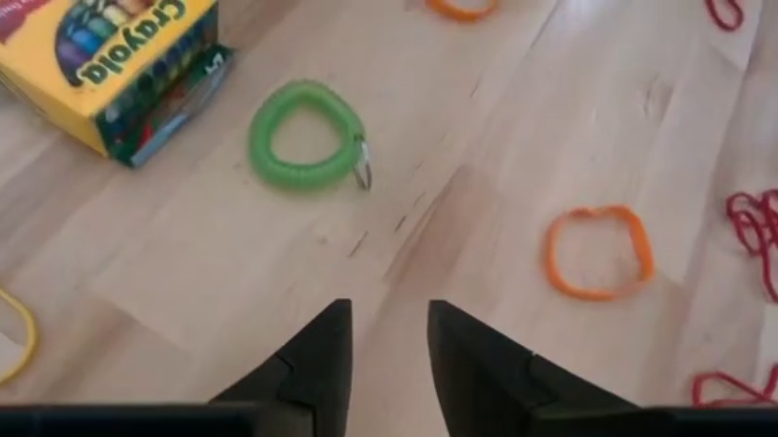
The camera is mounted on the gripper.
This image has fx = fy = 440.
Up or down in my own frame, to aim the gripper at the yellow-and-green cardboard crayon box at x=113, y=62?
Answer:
Up.
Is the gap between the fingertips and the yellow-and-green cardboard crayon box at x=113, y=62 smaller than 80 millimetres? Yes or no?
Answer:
No.
